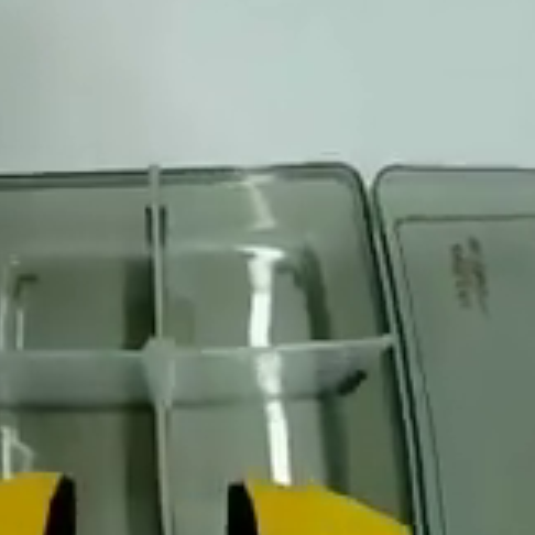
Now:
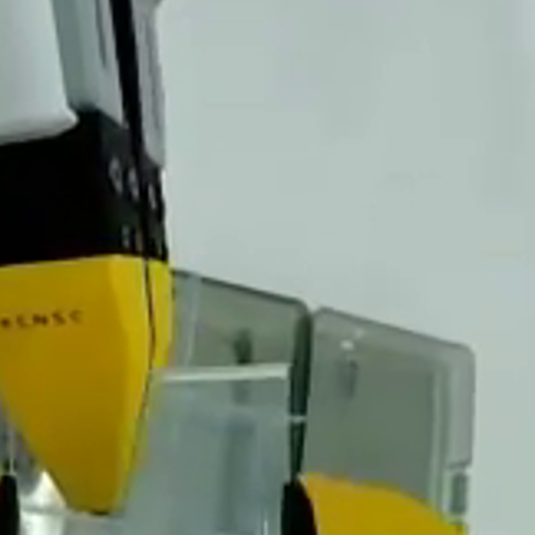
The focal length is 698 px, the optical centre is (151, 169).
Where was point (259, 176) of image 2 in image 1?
[276, 46]
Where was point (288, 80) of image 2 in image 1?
out of view
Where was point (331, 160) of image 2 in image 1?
[373, 0]
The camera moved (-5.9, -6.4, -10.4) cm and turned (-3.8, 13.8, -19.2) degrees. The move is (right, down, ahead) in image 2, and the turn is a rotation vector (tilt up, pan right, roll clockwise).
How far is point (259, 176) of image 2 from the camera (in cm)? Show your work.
Match in image 1: (276, 46)
Lens distortion: small
Without the rotation = (276, 46) rotated by (3.8, -13.8, 19.2) degrees = (151, 21)
Disparity in y = 21 - 176 = -155 px
Pixels from centre = 21 - 169 = -148 px
Depth = (focal length * move down - pixels from centre * move ahead) / disparity = (698 * (-6.4) - (-148) * (-10.4)) / (-155) = (-4467.2 - 1539.2) / (-155) = -6006.4 / (-155) = 38.8 cm
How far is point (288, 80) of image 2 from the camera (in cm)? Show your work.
Match in image 1: out of view, so can't triangulate
Estimated depth ≈ 42.2 cm
